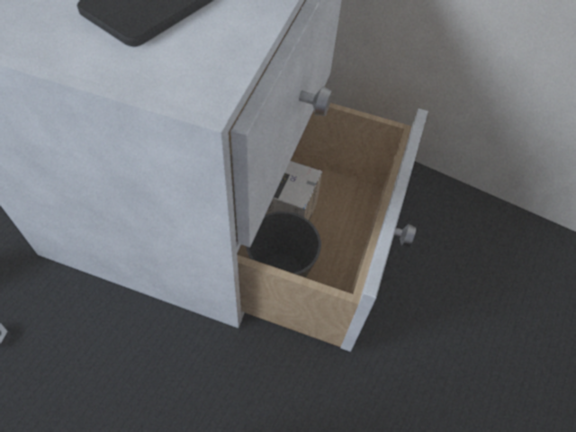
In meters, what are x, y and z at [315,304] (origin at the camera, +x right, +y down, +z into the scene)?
(0.029, 0.093, 0.528)

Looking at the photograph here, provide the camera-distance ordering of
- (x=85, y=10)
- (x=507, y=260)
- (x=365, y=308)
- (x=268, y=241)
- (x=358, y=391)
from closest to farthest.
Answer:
(x=85, y=10) < (x=365, y=308) < (x=358, y=391) < (x=268, y=241) < (x=507, y=260)

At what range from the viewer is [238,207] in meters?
0.421

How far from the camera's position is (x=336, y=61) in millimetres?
712

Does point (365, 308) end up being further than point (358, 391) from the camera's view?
No

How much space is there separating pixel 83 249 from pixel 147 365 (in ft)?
0.507

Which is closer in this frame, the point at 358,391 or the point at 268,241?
the point at 358,391

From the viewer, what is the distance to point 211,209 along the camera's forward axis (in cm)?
40.7

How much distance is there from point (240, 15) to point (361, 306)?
11.23 inches

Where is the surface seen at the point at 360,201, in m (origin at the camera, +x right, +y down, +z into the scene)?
(0.103, -0.021, 0.714)

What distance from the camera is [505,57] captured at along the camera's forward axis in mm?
582

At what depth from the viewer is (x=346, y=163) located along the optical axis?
714mm

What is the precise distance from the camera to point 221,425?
0.553 m

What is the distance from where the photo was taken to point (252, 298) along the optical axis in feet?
1.878

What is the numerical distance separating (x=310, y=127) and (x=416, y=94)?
152mm

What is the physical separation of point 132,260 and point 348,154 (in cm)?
32.3

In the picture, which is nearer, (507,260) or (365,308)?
(365,308)

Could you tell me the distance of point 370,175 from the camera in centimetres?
71.8

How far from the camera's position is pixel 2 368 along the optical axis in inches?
22.62

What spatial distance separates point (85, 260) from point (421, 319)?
1.391 ft

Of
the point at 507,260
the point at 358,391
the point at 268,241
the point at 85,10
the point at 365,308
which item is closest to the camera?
the point at 85,10

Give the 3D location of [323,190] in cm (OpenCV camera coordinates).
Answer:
(5.1, -3.7, 72.1)

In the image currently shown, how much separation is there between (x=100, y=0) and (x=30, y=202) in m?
0.245
